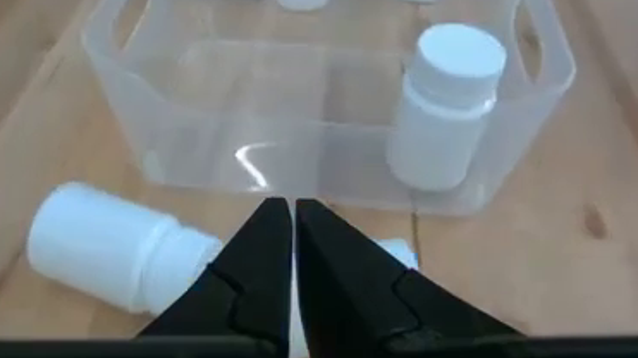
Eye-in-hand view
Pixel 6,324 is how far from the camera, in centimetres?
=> That's 22 cm.
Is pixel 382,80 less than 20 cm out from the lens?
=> no
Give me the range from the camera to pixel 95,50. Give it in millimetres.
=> That's 216 mm.
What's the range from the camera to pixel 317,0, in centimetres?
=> 38 cm or so.
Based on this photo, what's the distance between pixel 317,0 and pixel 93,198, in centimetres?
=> I get 22 cm.
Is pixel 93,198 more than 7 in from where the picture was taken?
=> yes
